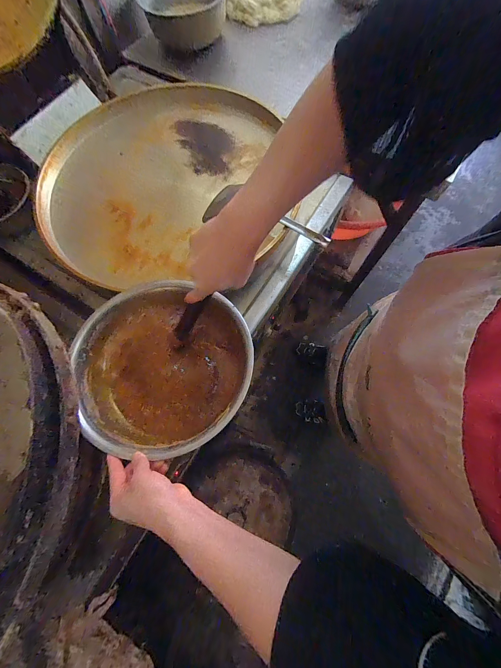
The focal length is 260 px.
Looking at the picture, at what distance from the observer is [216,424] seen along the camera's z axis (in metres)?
0.36

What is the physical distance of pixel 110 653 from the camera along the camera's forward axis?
0.30 metres

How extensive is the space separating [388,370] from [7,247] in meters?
0.80

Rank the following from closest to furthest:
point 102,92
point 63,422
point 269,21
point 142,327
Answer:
point 63,422 → point 142,327 → point 102,92 → point 269,21

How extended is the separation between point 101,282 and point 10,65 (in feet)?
1.75

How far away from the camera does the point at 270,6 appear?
780 mm

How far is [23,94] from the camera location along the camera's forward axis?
58.7 cm

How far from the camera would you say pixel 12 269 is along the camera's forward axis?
0.58 m

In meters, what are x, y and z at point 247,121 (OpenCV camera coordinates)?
(-0.006, -0.504, 0.618)

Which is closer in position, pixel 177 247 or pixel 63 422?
pixel 63 422

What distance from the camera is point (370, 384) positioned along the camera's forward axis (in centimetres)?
26.2

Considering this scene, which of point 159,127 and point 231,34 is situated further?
point 231,34

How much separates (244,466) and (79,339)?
455 mm

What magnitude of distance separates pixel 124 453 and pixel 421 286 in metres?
0.39

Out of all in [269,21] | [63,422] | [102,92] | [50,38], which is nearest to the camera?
[63,422]

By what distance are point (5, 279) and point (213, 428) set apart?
0.59 metres

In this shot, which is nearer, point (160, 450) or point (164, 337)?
point (160, 450)

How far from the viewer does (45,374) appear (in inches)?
13.60

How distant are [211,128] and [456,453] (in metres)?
0.75

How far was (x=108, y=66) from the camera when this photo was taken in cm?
73.9

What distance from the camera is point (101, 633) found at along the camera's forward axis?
32.5 centimetres

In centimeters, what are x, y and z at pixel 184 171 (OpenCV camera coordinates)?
(-14.6, -36.2, 58.1)

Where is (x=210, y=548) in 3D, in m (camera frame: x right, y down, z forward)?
(-0.038, 0.205, 0.249)
